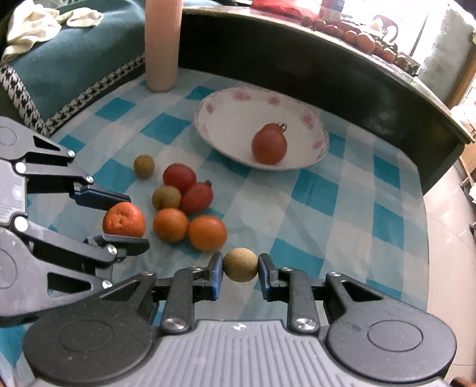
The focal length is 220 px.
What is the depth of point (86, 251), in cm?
10.0
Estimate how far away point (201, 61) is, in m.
0.38
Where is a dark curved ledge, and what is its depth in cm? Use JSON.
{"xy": [327, 65], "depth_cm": 28.9}
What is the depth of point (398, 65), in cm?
44.2
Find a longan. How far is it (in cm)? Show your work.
Position in the image: (240, 264)
Endpoints: (240, 247), (240, 282)
Span in the image = 282 − 247 = 35 px
Actual span ≈ 2.3 cm
Distance = focal length × actual span ÷ span in the image = 220 × 2.3 ÷ 35 = 14.5 cm
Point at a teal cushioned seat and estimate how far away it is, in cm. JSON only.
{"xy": [74, 65], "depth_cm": 21.7}
